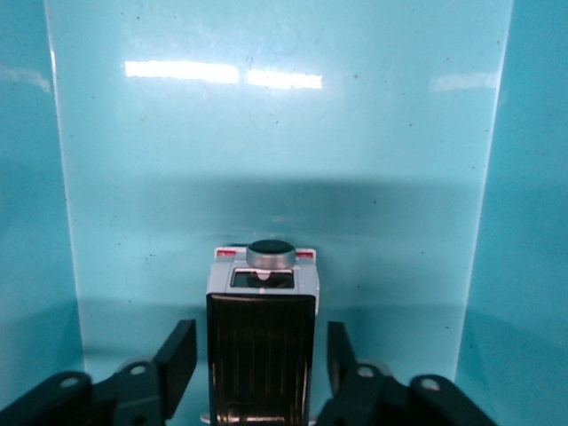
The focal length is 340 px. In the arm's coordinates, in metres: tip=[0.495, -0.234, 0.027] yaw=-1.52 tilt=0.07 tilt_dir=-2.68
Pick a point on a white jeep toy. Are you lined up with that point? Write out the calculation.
White jeep toy: at (263, 346)
Where the gripper would land: (263, 339)
Error right in the image ≈ 0.001 m
Error up in the image ≈ 0.010 m (measured in the arm's xy plane; from this camera angle, the point appears below the landing spot)
Image right, in the arm's axes = (cos(yaw), sin(yaw)) = (cos(-1.52), sin(-1.52)) = (0.051, -0.999)
Image up, in the arm's axes = (-sin(yaw), cos(yaw)) = (0.999, 0.051)
Move = error right × image right + error up × image up = 0.001 × (0.051, -0.999) + 0.010 × (0.999, 0.051) = (0.010, 0.000) m
New position = tip + move = (0.495, -0.234) + (0.010, 0.000) = (0.505, -0.234) m
Distance to move = √(0.010² + 0.000²) = 0.010 m
Lined up (within 0.02 m)? 0.010 < 0.02, so yes
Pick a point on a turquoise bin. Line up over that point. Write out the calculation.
Turquoise bin: at (276, 133)
Where the gripper would land: (263, 339)
Error right in the image ≈ 0.009 m
Error up in the image ≈ 0.097 m
Image right, in the arm's axes = (cos(yaw), sin(yaw)) = (cos(-1.52), sin(-1.52)) = (0.051, -0.999)
Image up, in the arm's axes = (-sin(yaw), cos(yaw)) = (0.999, 0.051)
Move = error right × image right + error up × image up = 0.009 × (0.051, -0.999) + 0.097 × (0.999, 0.051) = (0.097, -0.004) m
New position = tip + move = (0.495, -0.234) + (0.097, -0.004) = (0.592, -0.238) m
Distance to move = √(0.097² + (-0.004)²) = 0.097 m
Lined up before moving (within 0.02 m)? 0.097 ≥ 0.02, so no
